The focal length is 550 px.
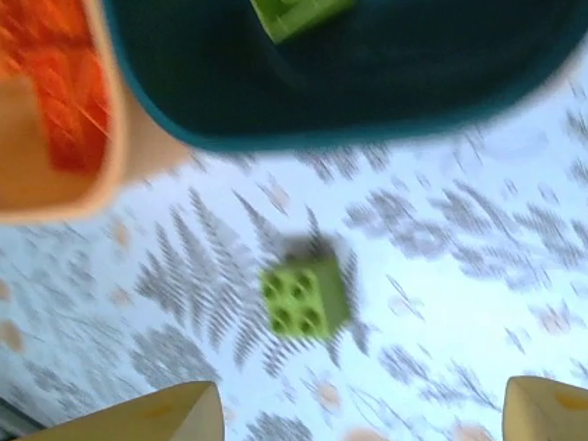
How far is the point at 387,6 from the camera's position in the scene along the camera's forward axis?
195 millimetres

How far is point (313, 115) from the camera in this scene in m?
0.18

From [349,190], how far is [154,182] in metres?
0.12

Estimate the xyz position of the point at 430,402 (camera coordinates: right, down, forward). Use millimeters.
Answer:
(60, 80, 238)

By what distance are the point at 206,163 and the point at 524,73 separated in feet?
0.61

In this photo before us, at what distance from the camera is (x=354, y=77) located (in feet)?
0.69

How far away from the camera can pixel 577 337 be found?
0.19m

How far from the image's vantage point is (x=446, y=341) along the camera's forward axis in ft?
0.74

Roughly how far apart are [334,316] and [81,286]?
0.21m

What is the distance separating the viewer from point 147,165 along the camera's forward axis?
234 millimetres

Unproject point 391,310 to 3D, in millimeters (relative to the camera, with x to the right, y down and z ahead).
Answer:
(43, 39, 237)

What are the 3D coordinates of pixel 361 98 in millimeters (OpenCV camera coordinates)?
(25, -46, 201)

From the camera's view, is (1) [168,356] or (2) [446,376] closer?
(2) [446,376]

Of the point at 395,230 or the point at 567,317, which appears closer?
the point at 567,317

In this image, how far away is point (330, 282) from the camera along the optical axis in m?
0.24

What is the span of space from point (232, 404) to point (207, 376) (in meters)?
0.02

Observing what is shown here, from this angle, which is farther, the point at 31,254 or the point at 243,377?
the point at 31,254

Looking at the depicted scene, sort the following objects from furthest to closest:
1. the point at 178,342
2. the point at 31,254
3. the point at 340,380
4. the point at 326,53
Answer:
the point at 31,254 → the point at 178,342 → the point at 340,380 → the point at 326,53

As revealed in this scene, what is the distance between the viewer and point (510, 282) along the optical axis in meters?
0.20

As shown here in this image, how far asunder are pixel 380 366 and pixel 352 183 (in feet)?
0.28

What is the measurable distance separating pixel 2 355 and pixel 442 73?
43.7cm

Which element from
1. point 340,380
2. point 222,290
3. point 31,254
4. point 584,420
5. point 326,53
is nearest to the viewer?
point 584,420

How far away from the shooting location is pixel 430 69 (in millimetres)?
190
